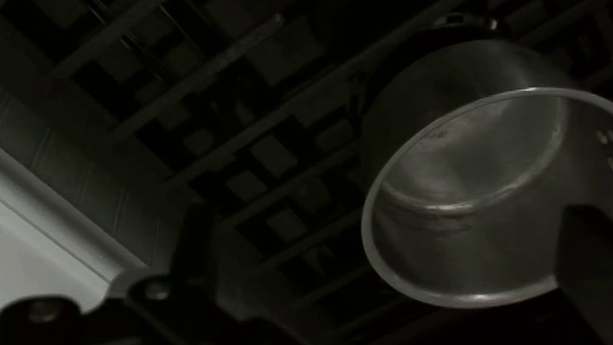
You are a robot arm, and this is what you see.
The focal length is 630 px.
camera range to the surface at (496, 184) ... 42.4 cm
distance from camera to the surface at (533, 142) ... 40.8 cm
the surface at (318, 207) distance from viewpoint ... 47.7 cm
the surface at (424, 171) distance from lens ... 41.6 cm
estimated depth of the surface at (564, 271) ... 16.2 cm
lens-to-surface at (249, 113) distance ... 42.8 cm
